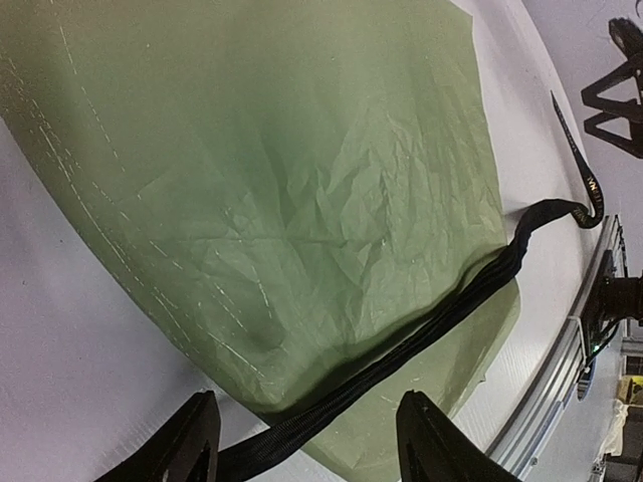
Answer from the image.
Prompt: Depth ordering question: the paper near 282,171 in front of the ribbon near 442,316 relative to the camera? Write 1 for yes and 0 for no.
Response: 1

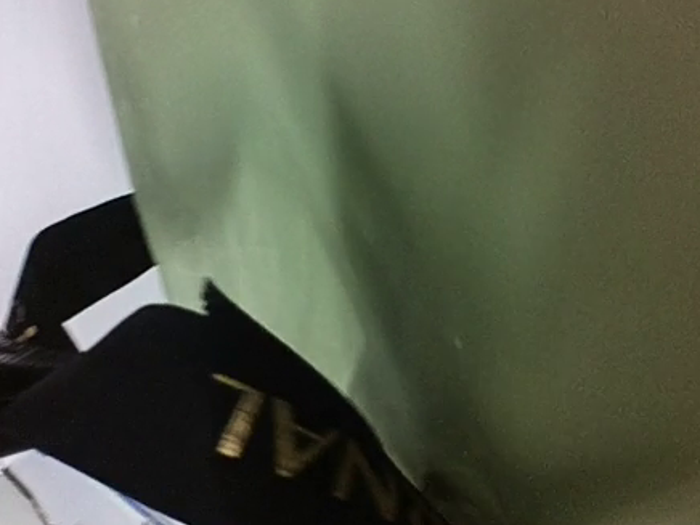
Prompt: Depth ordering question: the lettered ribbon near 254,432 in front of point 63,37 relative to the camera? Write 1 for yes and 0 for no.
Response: 1

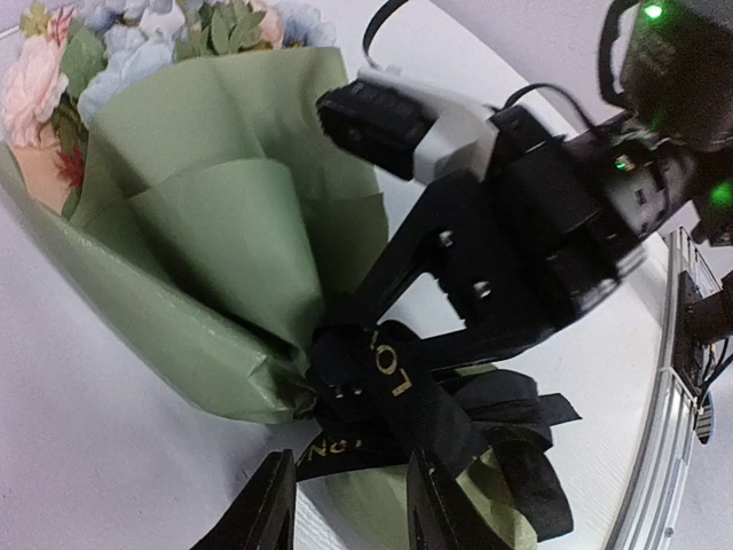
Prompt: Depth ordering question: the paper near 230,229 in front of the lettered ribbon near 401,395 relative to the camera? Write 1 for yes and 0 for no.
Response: 0

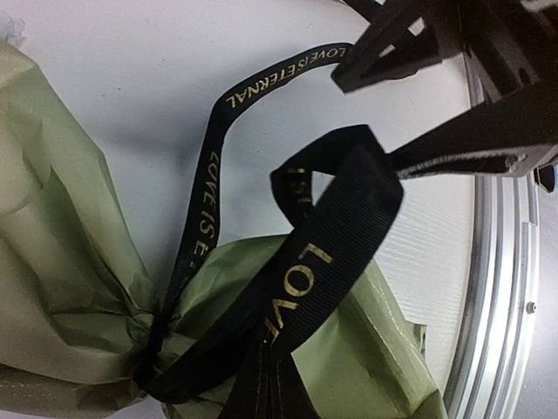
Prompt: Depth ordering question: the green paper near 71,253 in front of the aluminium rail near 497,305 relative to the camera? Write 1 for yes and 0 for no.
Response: 1

